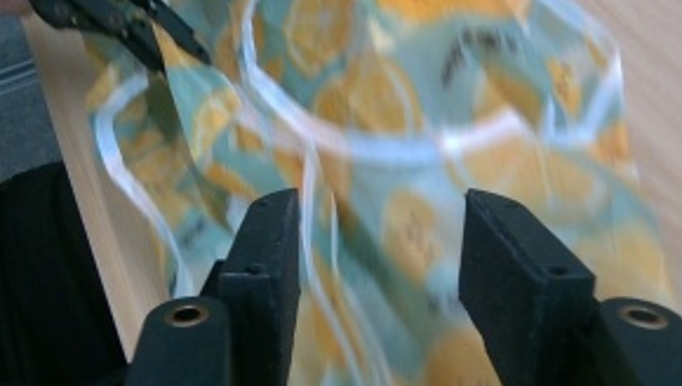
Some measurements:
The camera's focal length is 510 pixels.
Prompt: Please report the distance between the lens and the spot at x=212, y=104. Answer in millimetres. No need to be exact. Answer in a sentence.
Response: The camera sees the spot at x=212, y=104 at a depth of 243 millimeters.

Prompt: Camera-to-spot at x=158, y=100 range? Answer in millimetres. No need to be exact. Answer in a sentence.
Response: The camera sees the spot at x=158, y=100 at a depth of 260 millimeters.

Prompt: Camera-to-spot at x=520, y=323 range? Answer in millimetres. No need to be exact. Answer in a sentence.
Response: Judging by eye, the spot at x=520, y=323 is 77 millimeters from the camera.

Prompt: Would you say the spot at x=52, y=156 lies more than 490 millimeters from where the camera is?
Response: Yes

